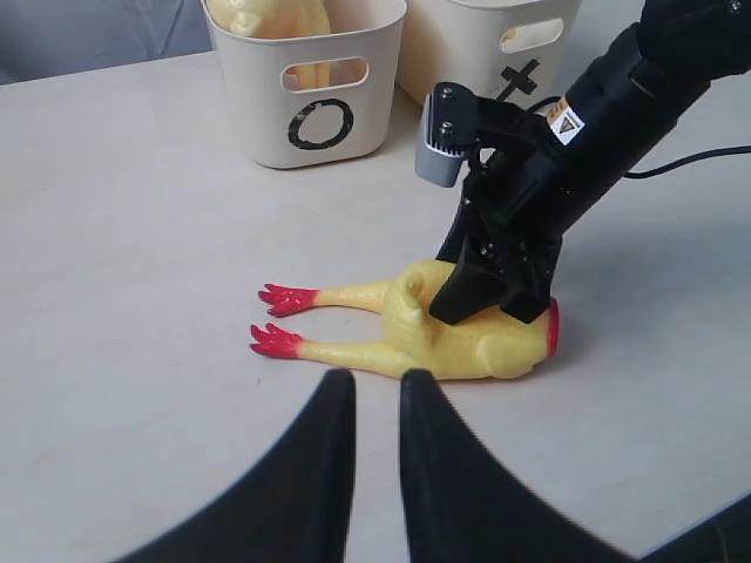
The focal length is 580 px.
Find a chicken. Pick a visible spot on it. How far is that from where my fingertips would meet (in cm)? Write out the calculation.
Where the fingertips would meet: pixel (382, 408), depth ≈ 12.0 cm
Chicken: pixel (491, 345), depth ≈ 40.0 cm
Forward = object depth - fingertip depth = 40.0 - 12.0 = 28.0 cm
Right of the fingertips ≈ 7.9 cm
Down from the fingertips ≈ 3.1 cm
Total distance = √(forward² + right² + down²) = √(28.0² + 7.9² + 3.1²) = 29.3 cm
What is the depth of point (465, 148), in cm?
33.8
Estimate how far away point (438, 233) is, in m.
0.537
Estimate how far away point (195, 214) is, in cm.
54.1
